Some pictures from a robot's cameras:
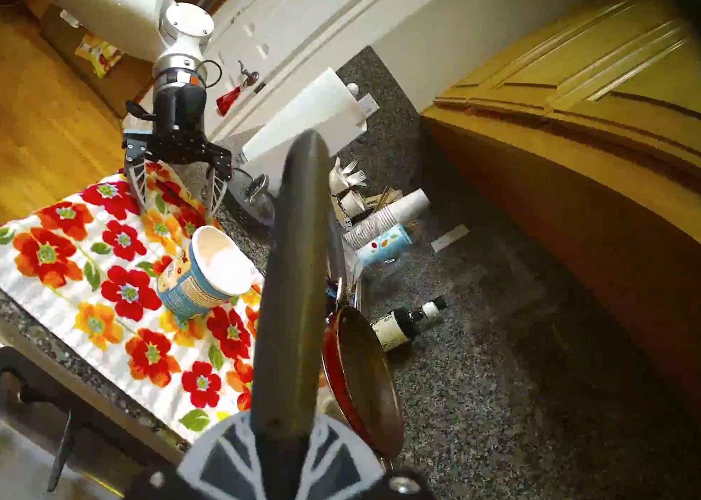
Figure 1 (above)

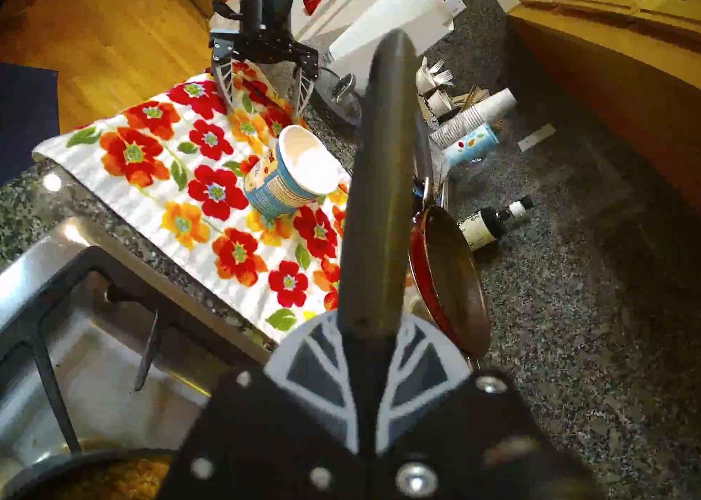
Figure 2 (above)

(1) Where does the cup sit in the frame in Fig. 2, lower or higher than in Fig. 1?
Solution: higher
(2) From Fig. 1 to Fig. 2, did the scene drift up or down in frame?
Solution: up
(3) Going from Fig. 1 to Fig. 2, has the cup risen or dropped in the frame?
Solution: risen
